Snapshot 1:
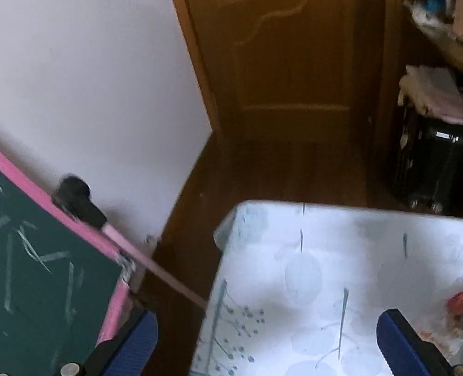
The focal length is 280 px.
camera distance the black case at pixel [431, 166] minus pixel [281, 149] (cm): -57.6
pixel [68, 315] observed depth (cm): 34.7
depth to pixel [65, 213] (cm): 38.6
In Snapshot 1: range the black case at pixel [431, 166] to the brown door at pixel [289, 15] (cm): 80.2
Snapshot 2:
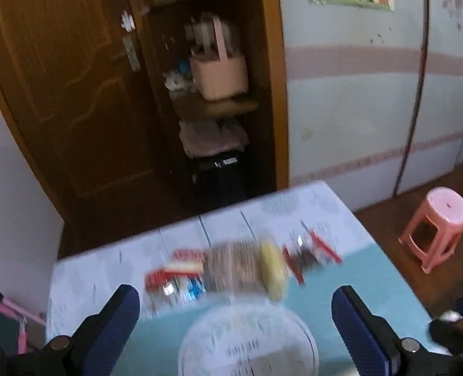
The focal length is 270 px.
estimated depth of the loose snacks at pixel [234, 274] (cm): 38.9
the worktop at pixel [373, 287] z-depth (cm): 37.2
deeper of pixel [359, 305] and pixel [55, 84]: pixel [55, 84]
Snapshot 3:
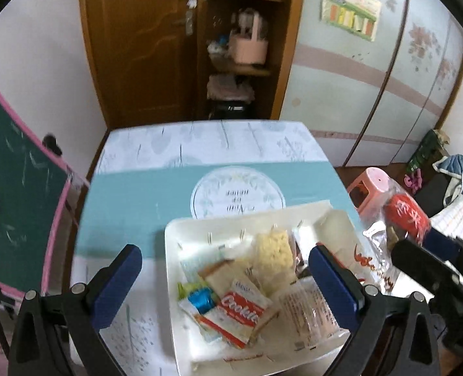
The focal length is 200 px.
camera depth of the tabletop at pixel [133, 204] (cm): 39.5
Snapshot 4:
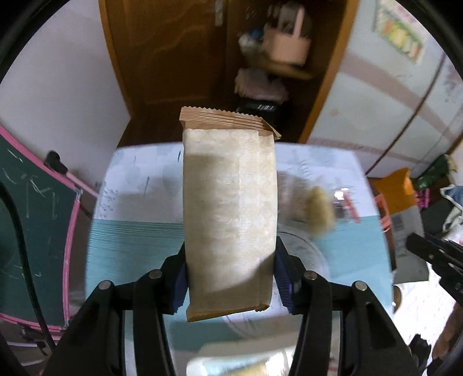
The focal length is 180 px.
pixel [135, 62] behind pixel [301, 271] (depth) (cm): 80.2
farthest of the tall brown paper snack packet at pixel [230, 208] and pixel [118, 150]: pixel [118, 150]
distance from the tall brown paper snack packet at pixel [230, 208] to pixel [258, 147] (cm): 3.8
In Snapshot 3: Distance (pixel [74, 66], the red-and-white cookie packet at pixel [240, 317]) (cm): 156.7
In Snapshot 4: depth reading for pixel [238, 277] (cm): 9.1
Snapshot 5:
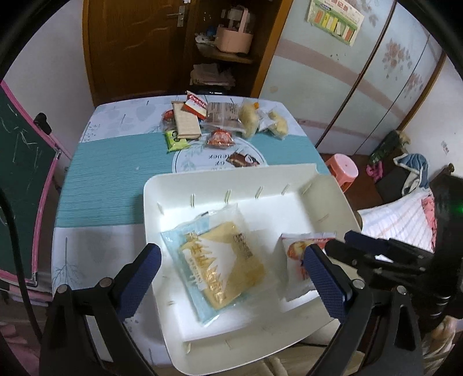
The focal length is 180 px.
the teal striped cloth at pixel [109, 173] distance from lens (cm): 29.7
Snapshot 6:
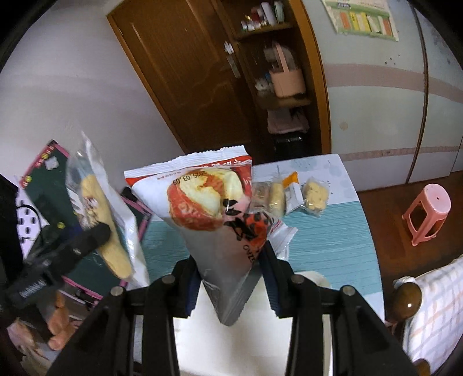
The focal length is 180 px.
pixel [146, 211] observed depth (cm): 84.5
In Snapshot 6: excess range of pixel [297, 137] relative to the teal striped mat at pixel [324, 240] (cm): 73.6
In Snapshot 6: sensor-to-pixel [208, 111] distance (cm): 142.8
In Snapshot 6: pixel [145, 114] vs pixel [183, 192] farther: pixel [145, 114]
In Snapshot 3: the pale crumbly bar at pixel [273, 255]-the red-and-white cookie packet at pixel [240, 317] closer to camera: red-and-white cookie packet
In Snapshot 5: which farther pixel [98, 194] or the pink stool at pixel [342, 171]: pink stool at pixel [342, 171]
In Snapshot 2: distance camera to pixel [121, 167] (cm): 149.3
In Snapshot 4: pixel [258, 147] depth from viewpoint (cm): 9.7
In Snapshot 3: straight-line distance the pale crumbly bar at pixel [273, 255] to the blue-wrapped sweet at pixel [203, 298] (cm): 12.7
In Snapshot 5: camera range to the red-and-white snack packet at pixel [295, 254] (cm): 24.7
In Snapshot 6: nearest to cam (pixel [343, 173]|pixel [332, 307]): pixel [332, 307]
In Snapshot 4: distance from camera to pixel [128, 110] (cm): 124.9
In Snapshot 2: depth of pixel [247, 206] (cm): 56.0
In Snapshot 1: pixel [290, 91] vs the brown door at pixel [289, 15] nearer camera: brown door at pixel [289, 15]
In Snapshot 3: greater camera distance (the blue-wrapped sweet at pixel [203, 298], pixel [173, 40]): pixel [173, 40]
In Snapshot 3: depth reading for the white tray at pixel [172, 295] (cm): 23.3
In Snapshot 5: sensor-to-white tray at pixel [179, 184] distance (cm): 24.3
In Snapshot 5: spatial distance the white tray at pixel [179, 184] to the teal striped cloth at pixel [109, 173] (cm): 18.2
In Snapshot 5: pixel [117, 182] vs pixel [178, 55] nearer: pixel [117, 182]
